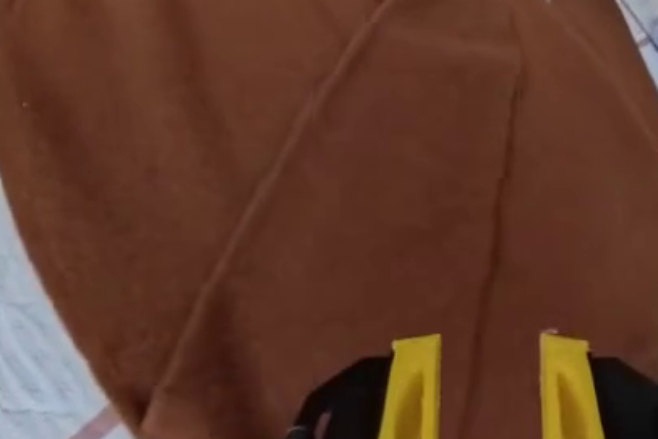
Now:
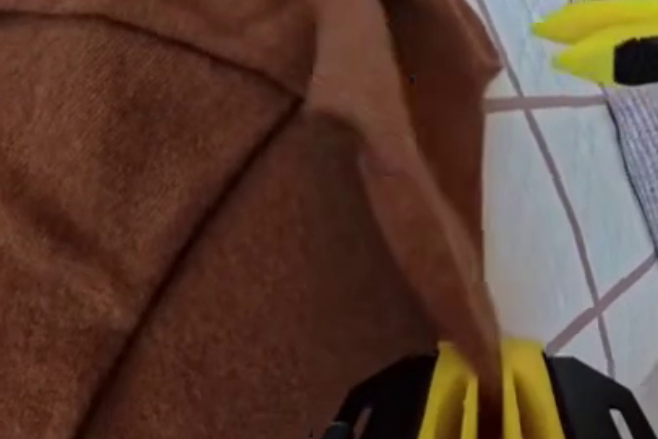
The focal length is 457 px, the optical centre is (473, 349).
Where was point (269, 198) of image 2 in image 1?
[527, 141]
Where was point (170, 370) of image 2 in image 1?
[517, 225]
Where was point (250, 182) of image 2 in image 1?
[517, 134]
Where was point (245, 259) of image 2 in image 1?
[529, 171]
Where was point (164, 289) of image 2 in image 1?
[503, 188]
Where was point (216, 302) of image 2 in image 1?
[524, 192]
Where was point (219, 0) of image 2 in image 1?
[463, 42]
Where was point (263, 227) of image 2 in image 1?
[530, 155]
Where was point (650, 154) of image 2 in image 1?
out of view
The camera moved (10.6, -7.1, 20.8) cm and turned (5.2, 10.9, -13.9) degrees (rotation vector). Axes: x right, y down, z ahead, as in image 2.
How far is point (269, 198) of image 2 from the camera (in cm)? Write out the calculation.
In image 1: (527, 141)
Lens distortion: too large to triangulate
Estimated depth ≈ 19.0 cm
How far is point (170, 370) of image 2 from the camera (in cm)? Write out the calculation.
In image 1: (517, 225)
Lens distortion: too large to triangulate
Estimated depth ≈ 15.8 cm
